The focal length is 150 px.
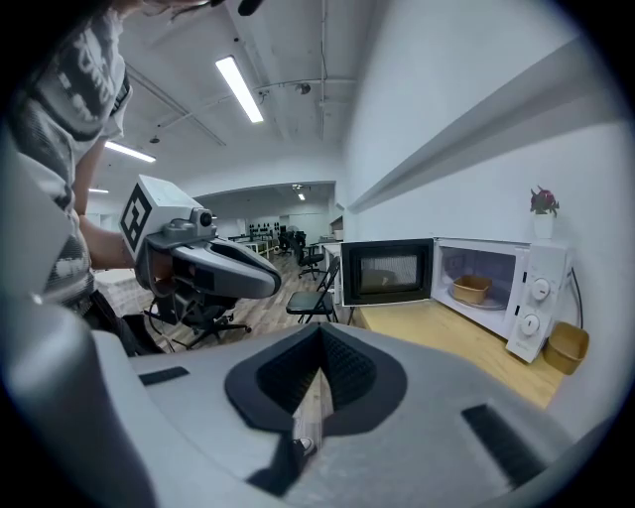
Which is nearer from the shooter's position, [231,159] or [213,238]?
[213,238]

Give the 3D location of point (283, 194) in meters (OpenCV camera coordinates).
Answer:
(-1.164, -1.869, 4.732)

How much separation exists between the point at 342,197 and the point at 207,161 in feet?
11.937

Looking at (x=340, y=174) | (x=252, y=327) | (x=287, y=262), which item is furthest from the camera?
(x=287, y=262)

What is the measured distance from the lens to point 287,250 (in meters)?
5.010

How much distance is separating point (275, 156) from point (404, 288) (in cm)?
377.7

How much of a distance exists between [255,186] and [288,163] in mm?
944

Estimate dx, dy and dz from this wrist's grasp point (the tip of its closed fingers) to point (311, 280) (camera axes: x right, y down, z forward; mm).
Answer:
(-155, 595, 3174)

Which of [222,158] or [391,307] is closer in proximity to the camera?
[391,307]

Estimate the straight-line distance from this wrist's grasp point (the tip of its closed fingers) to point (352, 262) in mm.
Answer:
442

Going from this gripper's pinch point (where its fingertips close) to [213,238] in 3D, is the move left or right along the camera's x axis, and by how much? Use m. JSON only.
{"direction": "left", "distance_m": 0.130}

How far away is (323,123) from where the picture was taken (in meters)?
2.499

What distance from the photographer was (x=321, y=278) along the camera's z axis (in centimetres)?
335.7

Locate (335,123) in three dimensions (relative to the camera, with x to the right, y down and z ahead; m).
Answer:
(0.362, -2.643, 2.534)

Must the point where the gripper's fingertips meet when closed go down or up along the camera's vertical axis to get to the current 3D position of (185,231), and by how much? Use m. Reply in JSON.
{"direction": "up", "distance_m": 0.073}

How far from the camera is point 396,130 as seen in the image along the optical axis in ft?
2.841

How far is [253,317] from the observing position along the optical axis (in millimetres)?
1791

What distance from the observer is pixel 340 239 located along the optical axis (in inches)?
151.56

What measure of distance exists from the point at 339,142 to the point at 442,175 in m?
3.206

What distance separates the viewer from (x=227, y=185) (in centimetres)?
321.9

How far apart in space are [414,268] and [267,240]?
4.665 m

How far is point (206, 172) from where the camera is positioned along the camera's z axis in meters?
3.103

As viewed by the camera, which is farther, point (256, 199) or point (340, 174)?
point (256, 199)

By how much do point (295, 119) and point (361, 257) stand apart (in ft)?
11.089

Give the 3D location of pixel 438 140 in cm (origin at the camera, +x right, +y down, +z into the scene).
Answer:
(62.6, -58.0, 54.7)

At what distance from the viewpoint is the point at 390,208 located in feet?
4.877

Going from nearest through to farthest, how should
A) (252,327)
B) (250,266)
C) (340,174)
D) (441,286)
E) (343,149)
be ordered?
(250,266)
(441,286)
(252,327)
(343,149)
(340,174)
